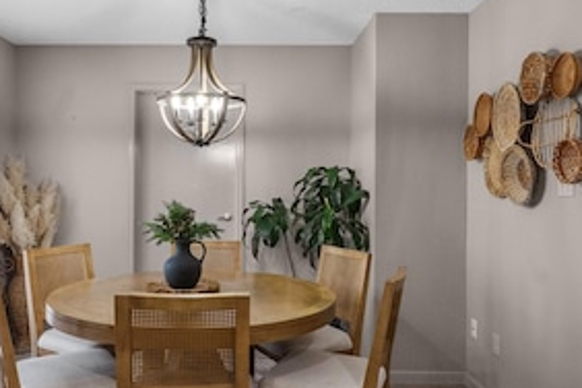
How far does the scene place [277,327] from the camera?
232 centimetres

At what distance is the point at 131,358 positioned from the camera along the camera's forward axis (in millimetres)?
2050

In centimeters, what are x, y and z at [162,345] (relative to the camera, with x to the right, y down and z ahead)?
(-44, 51, 202)

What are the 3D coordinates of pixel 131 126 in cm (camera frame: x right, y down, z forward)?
(-132, -55, 482)

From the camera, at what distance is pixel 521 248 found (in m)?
3.28

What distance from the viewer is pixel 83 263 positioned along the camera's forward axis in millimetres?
3472

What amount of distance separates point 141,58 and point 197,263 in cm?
257

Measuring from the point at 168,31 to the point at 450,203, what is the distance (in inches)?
92.7

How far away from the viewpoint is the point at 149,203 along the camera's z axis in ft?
16.2

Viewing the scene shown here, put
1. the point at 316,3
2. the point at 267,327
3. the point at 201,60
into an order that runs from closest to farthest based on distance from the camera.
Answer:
the point at 267,327, the point at 201,60, the point at 316,3

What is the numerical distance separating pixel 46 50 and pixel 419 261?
3351 millimetres

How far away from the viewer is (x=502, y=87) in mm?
3342

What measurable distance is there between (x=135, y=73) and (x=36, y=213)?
137 centimetres

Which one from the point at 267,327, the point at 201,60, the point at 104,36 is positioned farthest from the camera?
the point at 104,36

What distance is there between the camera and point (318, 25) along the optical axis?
14.2 feet

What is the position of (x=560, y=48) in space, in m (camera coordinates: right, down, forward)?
(1.23, -0.67, 2.88)

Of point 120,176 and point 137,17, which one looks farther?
point 120,176

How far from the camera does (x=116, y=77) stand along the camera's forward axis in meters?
4.80

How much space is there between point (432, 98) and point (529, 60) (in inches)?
40.2

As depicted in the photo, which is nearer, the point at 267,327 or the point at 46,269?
the point at 267,327

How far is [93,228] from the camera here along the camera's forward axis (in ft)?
15.8

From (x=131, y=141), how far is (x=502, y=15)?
2882 mm
